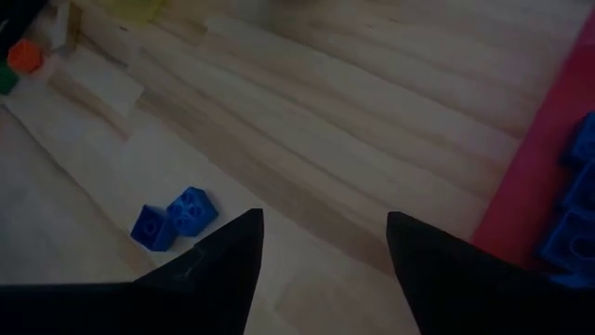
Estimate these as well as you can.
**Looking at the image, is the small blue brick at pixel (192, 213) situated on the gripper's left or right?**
Left

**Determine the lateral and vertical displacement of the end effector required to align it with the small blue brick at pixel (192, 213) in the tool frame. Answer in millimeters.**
104 millimeters left; 73 millimeters down

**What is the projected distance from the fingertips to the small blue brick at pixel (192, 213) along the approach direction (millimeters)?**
137 millimeters

